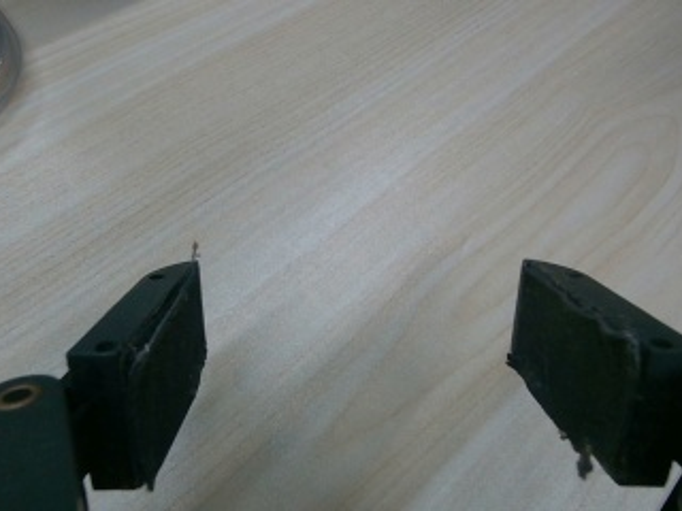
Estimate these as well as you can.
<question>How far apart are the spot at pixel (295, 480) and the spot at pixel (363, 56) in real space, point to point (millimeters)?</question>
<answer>145 millimeters.</answer>
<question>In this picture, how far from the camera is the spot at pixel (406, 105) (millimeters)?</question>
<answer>166 millimeters.</answer>
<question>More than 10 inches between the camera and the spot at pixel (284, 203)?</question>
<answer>Nope.</answer>
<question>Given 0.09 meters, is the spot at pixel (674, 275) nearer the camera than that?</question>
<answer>Nope.</answer>
